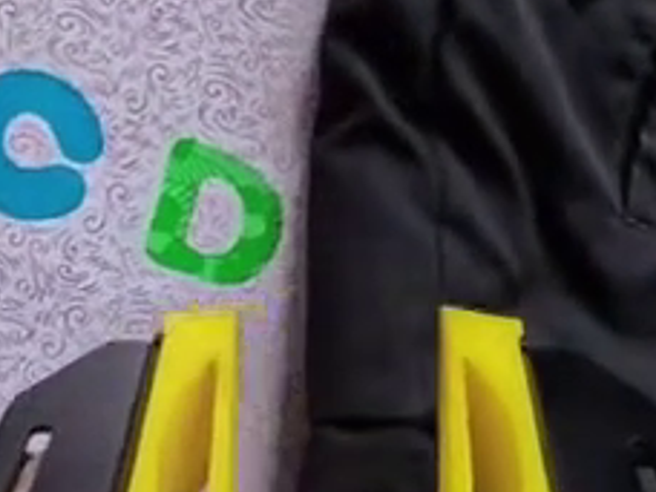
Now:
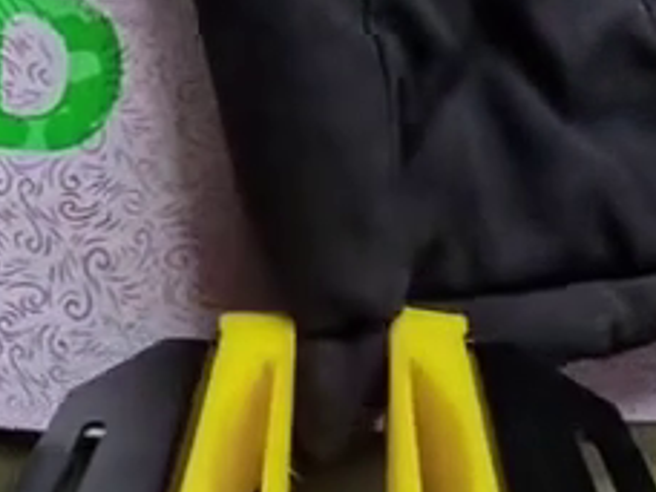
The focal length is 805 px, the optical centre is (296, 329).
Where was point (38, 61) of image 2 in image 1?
[221, 215]
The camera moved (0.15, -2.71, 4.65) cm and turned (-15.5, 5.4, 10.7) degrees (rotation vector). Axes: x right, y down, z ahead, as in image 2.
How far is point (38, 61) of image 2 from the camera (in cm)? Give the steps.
Match in image 1: (221, 215)
Lens distortion: too large to triangulate
Estimated depth ≈ 15.7 cm
